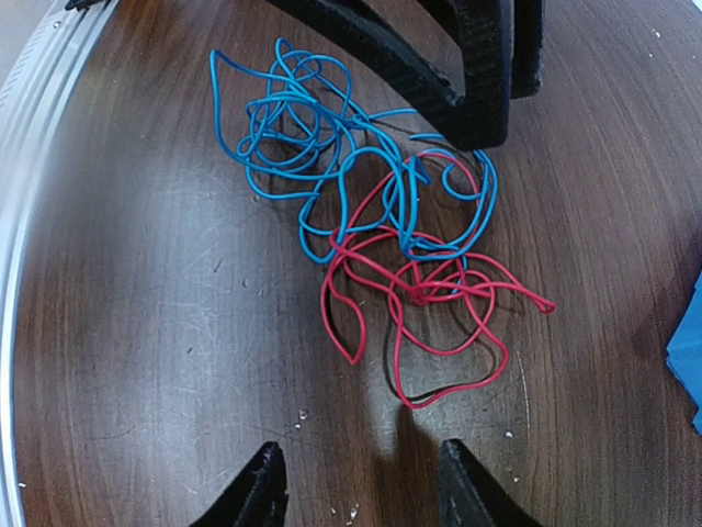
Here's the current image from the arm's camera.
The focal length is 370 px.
lens-to-pixel x=644, y=150 distance - 18.6 centimetres.
lens-to-pixel x=233, y=506 distance - 6.0 centimetres.
lens-to-pixel x=621, y=115 distance - 19.4 centimetres.
lens-to-pixel x=454, y=335 distance - 15.6 centimetres.
lens-to-pixel x=295, y=170 distance - 18.1 centimetres.
